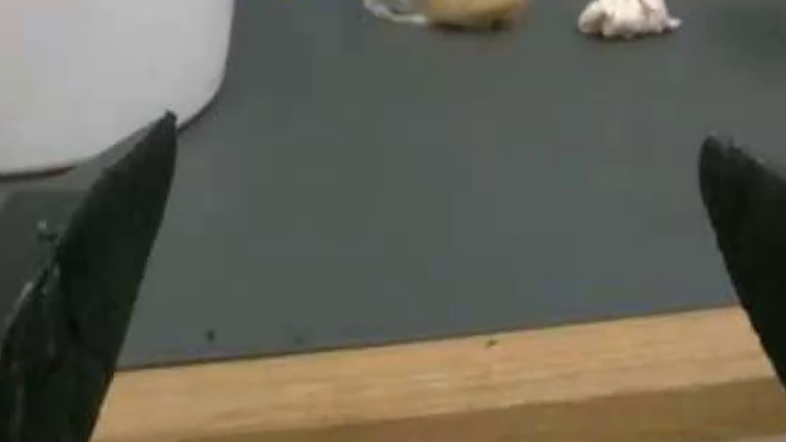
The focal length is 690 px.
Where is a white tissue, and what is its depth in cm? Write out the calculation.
Position in the image: (629, 10)
Edges: (585, 7), (665, 7)
Size in the image = 665 - 585 = 80 px
Real size ≈ 6.2 cm
Depth = focal length · real size / size in the image = 690 · 6.2 / 80 = 53.5 cm
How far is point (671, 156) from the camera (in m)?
0.37
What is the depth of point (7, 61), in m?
0.28
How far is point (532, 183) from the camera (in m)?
0.34
